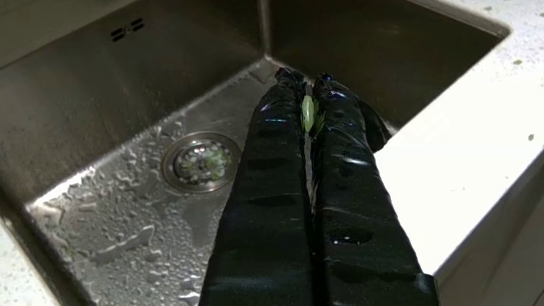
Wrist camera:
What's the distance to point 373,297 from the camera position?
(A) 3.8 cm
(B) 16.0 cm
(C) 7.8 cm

C

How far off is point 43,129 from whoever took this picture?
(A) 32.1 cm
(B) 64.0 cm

B

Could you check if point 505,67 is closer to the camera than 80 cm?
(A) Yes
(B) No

A

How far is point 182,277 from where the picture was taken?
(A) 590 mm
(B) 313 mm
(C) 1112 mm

A

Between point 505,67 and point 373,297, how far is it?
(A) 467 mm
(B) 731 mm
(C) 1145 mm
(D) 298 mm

A

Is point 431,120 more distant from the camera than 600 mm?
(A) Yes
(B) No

B

